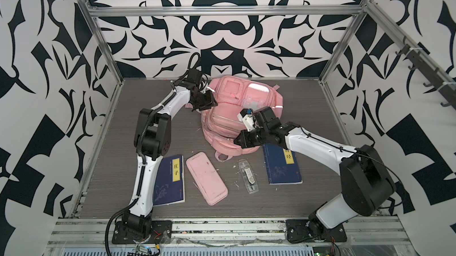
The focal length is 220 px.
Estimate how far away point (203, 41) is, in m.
1.103
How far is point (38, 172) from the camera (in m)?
0.703
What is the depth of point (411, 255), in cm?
72.3
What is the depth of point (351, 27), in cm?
101.6
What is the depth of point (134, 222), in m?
0.651
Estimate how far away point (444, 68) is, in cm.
62.8
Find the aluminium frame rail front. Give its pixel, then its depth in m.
(65, 230), 0.767 m
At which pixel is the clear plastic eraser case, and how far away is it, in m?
(249, 178), 0.865 m
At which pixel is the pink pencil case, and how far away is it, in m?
(199, 165), 0.893 m
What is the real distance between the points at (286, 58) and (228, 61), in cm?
32.5
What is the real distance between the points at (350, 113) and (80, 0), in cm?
133.2
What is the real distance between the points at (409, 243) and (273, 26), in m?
0.982
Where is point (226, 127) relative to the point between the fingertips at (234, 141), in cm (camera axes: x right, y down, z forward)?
-2.8, -4.8, 8.4
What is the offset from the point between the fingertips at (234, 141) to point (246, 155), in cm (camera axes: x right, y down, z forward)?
5.7, 6.8, 4.9
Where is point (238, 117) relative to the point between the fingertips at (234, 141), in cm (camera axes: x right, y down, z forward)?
1.1, -10.2, -3.0
